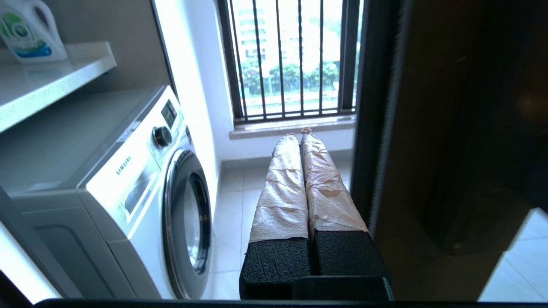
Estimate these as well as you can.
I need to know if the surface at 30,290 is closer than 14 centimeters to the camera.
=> no
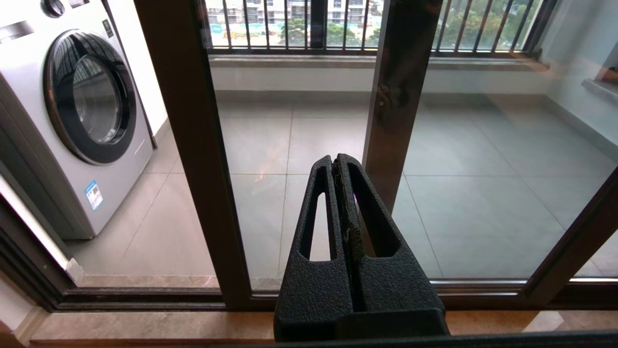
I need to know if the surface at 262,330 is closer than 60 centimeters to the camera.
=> no
